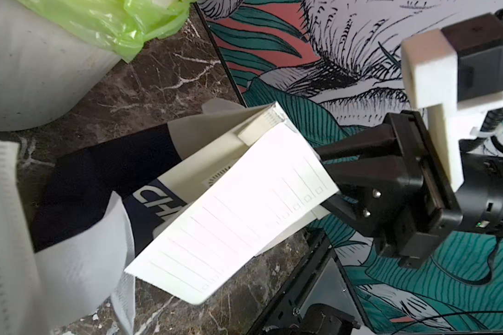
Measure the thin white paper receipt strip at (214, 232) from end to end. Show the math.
True span ≈ 11.9 cm
Endpoints: (152, 284), (313, 152)
Apparent span = √((313 - 152)² + (284 - 152)²) = 208 px
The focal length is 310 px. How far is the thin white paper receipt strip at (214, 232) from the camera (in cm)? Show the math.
Depth = focal length · true span / apparent span = 310 · 11.9 / 208 = 17.7 cm
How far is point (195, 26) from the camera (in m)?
0.606
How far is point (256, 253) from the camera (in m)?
0.202
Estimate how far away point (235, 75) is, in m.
0.720
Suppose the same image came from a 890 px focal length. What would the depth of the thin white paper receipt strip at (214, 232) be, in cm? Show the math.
Depth = focal length · true span / apparent span = 890 · 11.9 / 208 = 50.9 cm
